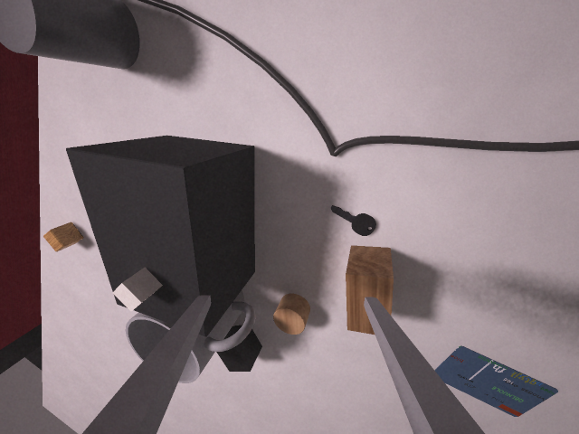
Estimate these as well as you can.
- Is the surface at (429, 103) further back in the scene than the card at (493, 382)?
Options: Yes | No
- No
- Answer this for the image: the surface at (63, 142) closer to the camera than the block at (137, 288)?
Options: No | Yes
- No
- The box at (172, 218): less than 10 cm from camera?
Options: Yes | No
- No
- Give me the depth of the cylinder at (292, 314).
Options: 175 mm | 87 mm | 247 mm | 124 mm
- 247 mm
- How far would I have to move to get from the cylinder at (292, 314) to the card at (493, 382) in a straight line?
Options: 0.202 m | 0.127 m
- 0.202 m
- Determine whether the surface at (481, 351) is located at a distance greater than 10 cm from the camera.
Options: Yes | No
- Yes
